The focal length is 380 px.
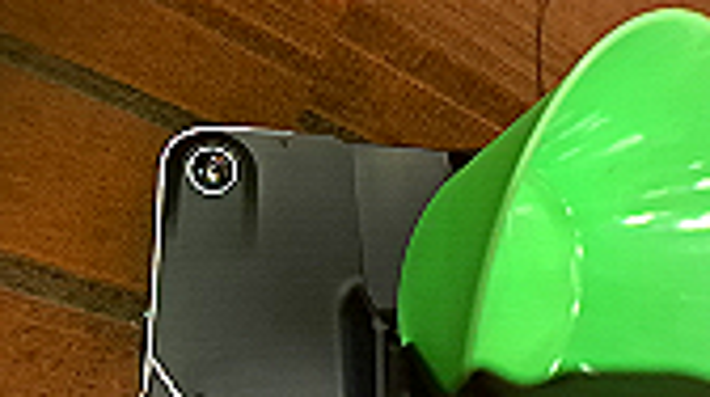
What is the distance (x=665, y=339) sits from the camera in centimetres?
15.7

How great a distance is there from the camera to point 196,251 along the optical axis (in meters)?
0.416

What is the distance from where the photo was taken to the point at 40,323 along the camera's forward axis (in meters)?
0.571

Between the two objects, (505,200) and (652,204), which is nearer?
(505,200)

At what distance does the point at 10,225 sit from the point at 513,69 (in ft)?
3.669

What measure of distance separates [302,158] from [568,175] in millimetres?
361

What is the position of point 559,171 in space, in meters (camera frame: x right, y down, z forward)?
(0.087, -0.012, 0.162)

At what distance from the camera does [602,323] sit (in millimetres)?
167

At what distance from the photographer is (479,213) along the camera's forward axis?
0.375 feet

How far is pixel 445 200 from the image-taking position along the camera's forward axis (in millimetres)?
144

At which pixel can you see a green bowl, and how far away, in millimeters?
(572, 221), 171 millimeters

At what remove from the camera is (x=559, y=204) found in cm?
16.9

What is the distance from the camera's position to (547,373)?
16.5 centimetres

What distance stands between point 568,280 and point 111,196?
67.9 centimetres

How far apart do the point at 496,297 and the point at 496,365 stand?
0.091 feet

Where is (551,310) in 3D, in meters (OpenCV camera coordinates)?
(0.086, 0.049, 0.168)

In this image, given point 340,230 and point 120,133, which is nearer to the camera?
point 340,230
